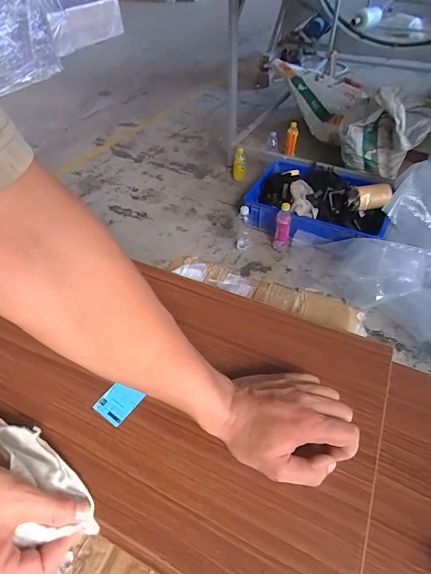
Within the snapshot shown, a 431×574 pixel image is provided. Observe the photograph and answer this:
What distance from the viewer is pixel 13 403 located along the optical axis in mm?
398

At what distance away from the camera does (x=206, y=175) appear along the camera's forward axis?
187.1cm

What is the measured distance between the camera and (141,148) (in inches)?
82.99

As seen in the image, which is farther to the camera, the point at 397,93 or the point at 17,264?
the point at 397,93

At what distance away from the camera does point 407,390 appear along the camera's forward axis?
420 millimetres

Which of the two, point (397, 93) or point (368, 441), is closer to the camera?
point (368, 441)

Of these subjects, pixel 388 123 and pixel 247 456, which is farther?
pixel 388 123

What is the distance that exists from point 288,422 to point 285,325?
0.511 ft

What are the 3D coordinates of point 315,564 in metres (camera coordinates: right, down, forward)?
(0.086, 0.237, 0.296)

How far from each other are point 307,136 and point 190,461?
6.457 ft

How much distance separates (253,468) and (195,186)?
1666mm

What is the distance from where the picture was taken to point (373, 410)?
0.39m

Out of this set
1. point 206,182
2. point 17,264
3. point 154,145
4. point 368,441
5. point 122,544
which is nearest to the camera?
point 17,264

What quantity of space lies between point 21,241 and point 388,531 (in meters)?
0.39

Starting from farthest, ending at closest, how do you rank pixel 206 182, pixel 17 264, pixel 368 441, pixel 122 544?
pixel 206 182, pixel 368 441, pixel 122 544, pixel 17 264

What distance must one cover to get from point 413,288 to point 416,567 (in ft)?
3.59

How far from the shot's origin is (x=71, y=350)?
237 mm

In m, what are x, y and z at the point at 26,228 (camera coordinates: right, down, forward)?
(-0.101, -0.032, 0.186)

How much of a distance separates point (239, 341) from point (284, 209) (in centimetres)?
102.8

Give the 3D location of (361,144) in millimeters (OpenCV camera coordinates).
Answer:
(682, -666, 1624)

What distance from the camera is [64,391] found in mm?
406

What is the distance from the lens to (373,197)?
144.8 centimetres

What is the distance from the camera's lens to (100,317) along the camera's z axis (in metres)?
0.23
